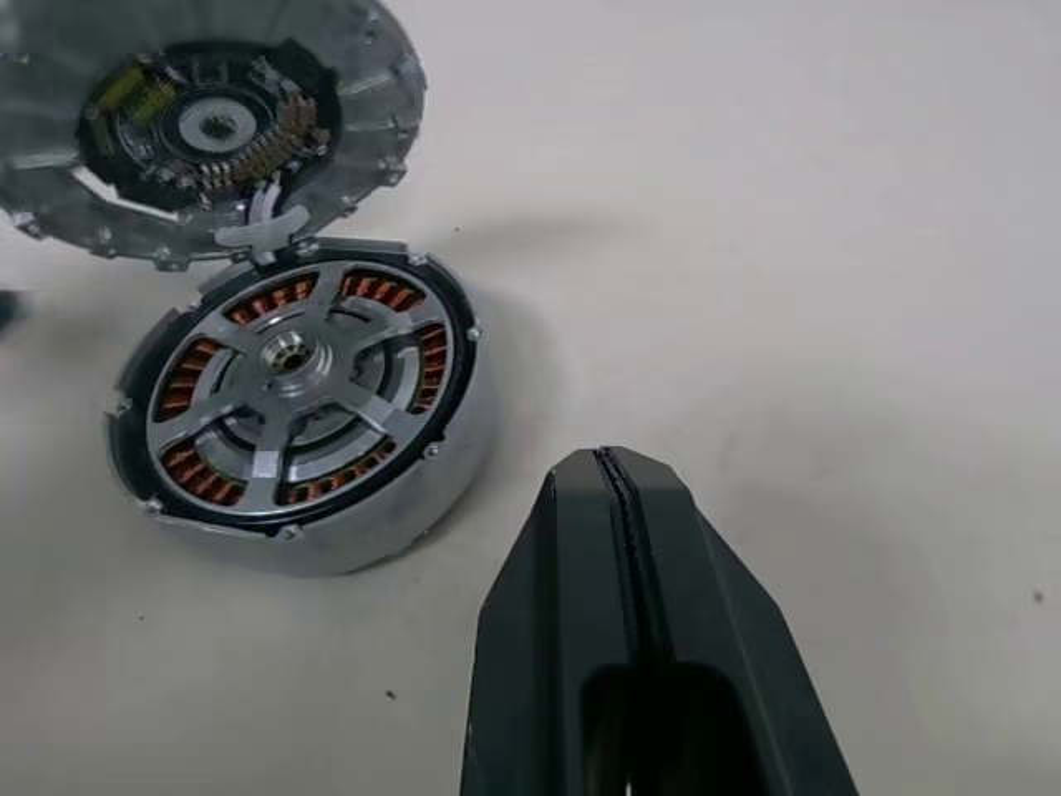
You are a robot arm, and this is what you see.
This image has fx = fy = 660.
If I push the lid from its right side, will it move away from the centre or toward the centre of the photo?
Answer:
away from the centre
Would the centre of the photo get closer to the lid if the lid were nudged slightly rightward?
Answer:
yes
